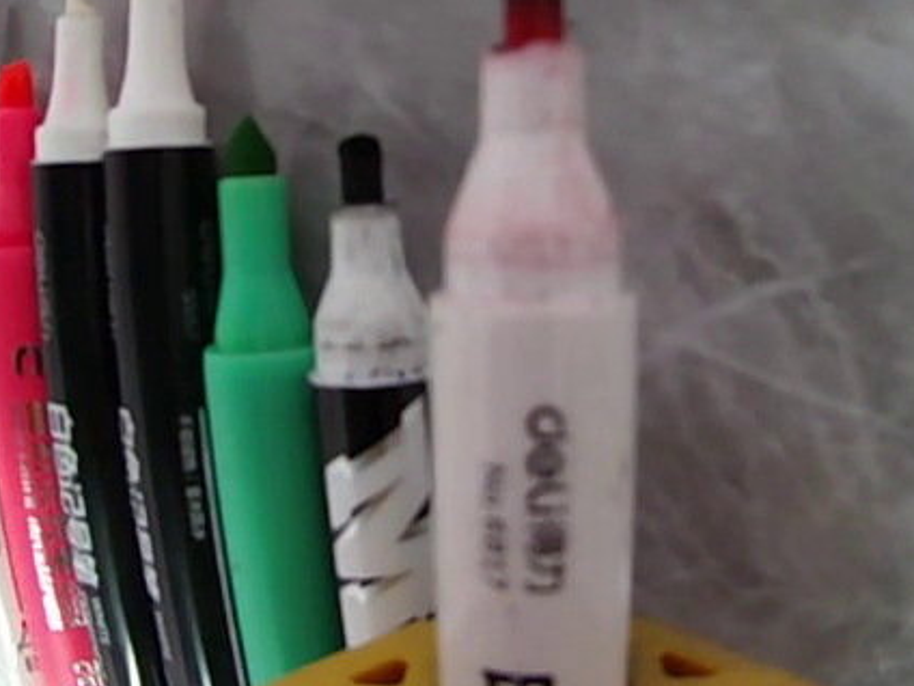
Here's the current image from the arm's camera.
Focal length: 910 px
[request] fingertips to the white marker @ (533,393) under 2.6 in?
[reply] yes
